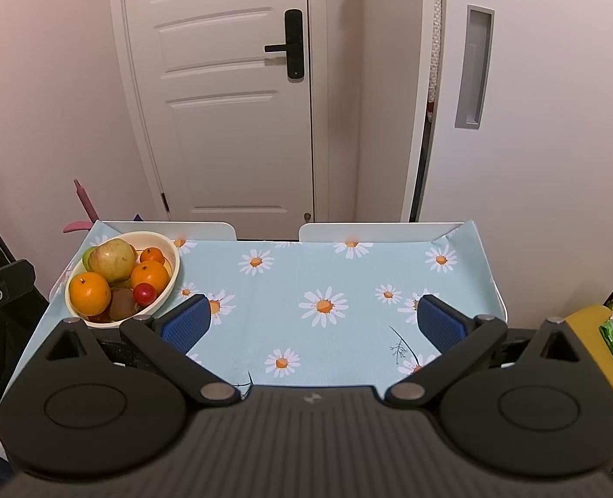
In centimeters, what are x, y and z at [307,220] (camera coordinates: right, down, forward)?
(0.5, -13.8, 158.3)

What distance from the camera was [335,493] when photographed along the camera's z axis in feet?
0.118

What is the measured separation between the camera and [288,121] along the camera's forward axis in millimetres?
1239

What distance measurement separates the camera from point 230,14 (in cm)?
94.5

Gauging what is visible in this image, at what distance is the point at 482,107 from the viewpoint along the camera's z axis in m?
0.417

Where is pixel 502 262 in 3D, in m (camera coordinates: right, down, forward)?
(0.447, 0.040, 0.642)

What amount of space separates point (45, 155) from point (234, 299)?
0.876m

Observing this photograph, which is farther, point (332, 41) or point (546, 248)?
point (332, 41)

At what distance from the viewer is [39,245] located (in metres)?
0.758

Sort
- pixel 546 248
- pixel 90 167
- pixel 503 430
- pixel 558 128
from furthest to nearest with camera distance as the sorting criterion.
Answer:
pixel 90 167, pixel 546 248, pixel 558 128, pixel 503 430

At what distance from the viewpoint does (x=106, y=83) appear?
3.276 feet

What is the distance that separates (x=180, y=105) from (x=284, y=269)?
108.7cm

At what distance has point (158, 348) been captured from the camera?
0.074 meters

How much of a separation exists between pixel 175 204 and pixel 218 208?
0.770 feet

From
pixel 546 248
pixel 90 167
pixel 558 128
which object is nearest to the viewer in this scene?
pixel 558 128

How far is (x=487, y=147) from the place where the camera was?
461 millimetres

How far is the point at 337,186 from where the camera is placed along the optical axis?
4.732ft

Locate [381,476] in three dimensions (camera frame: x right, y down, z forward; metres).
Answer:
(0.011, 0.034, 0.039)

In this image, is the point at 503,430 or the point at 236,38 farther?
the point at 236,38

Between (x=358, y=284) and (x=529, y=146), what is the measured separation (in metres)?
0.393

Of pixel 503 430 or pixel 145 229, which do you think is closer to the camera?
pixel 503 430

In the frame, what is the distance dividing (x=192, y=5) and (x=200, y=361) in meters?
1.231

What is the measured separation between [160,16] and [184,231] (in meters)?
1.047
